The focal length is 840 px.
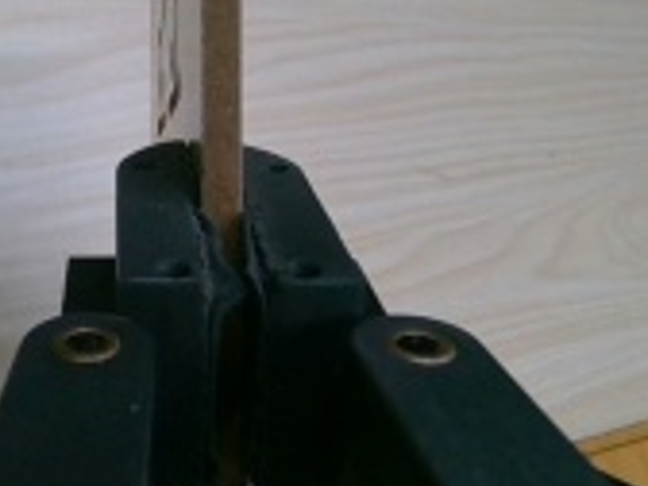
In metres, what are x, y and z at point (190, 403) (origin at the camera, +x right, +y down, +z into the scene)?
(-0.013, 0.015, 0.082)

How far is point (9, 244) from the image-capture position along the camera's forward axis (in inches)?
9.93

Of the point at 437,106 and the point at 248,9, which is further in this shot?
the point at 437,106

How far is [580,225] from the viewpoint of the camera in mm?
454

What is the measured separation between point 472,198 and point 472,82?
0.072 meters

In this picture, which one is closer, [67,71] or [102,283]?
[102,283]

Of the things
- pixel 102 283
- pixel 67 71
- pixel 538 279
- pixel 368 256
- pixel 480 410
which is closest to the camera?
pixel 480 410

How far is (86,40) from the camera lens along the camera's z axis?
30.1cm

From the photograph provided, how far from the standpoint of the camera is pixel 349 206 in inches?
14.02

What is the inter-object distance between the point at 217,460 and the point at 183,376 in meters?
0.012

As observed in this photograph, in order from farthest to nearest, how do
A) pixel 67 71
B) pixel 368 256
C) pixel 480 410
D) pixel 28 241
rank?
pixel 368 256 → pixel 67 71 → pixel 28 241 → pixel 480 410

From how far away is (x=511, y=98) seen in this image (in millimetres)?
461

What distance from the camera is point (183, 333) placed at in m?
0.080

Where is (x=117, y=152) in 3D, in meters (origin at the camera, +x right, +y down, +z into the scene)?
(-0.074, -0.032, 0.292)

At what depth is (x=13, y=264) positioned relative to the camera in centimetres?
25.1

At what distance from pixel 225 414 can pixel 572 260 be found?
1.218 feet

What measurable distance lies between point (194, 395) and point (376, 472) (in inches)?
0.73

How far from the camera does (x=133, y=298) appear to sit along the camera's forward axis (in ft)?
0.259

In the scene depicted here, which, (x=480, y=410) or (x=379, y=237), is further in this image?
(x=379, y=237)

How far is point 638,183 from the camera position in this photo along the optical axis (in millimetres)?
504

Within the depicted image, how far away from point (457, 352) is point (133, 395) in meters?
0.029

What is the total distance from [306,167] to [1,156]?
0.430ft

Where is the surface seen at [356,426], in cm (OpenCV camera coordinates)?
(0.2, 1.6, 7.8)
